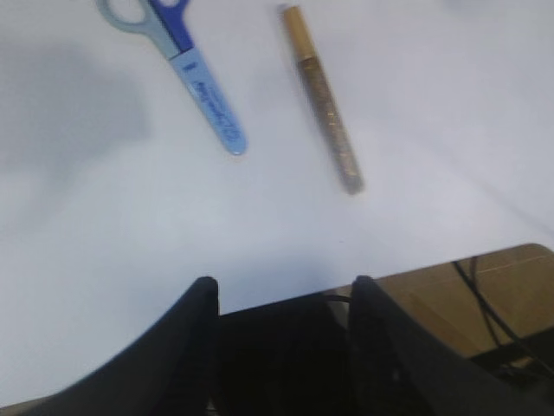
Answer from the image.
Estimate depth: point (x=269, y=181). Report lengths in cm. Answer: 28.5 centimetres
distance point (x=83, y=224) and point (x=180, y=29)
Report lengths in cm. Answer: 12.6 centimetres
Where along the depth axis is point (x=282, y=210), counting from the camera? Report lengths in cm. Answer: 29.1 centimetres
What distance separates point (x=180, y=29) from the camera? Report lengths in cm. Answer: 24.7 centimetres
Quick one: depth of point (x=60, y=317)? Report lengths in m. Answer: 0.252 metres
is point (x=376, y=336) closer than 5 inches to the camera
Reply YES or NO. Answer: YES
